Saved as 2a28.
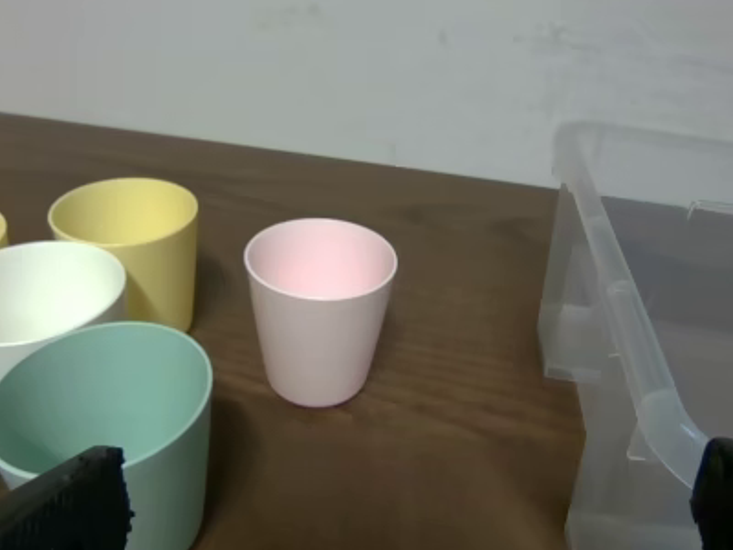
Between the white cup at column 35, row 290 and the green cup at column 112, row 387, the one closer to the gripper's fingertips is the green cup.
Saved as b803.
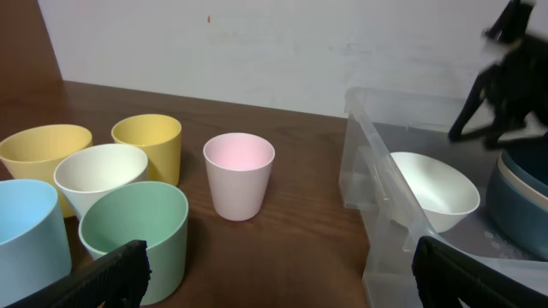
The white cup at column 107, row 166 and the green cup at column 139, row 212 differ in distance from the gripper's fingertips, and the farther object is the white cup.
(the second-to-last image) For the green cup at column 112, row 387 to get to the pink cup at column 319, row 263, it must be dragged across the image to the right.
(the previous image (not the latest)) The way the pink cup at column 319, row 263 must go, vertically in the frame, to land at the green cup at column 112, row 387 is down.
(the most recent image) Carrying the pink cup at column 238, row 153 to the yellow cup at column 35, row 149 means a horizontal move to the left in the frame.
